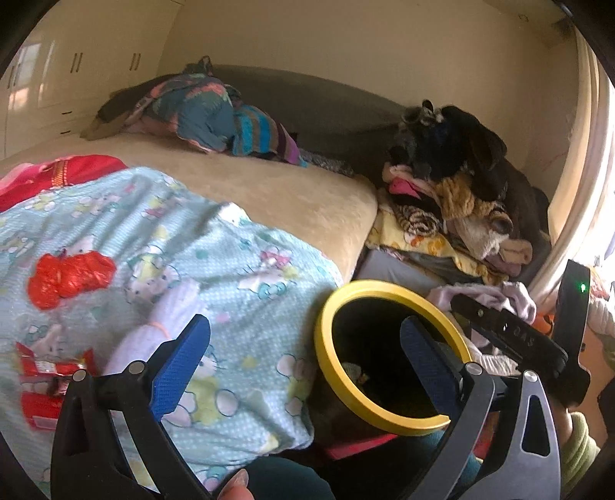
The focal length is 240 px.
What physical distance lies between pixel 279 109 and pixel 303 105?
0.571ft

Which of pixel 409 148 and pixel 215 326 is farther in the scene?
pixel 409 148

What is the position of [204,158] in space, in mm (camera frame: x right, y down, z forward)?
(-420, -393, 862)

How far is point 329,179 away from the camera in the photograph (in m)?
1.091

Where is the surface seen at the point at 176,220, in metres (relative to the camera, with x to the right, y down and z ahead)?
(-0.231, -0.057, 0.374)

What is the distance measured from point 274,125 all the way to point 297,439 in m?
1.221

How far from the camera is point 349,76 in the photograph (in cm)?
140.0

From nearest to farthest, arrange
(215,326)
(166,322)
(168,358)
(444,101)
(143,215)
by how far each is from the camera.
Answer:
(168,358) → (166,322) → (215,326) → (143,215) → (444,101)

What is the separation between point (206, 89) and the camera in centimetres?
83.0

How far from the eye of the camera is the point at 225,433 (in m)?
0.158

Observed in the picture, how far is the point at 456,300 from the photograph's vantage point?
0.185 m

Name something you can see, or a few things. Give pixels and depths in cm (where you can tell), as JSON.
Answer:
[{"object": "blue cartoon blanket", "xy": [238, 277], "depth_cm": 32.1}, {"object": "bed", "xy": [269, 192], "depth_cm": 70.6}, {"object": "yellow-rimmed bin", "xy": [327, 346], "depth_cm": 25.2}, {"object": "crumpled red bag", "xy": [71, 273]}]

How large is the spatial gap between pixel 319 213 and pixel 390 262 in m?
0.493

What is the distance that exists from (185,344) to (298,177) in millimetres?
948

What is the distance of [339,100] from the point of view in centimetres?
135.8

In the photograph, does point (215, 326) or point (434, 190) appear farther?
point (434, 190)

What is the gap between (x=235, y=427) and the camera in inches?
6.62

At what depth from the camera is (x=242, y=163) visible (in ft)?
3.048
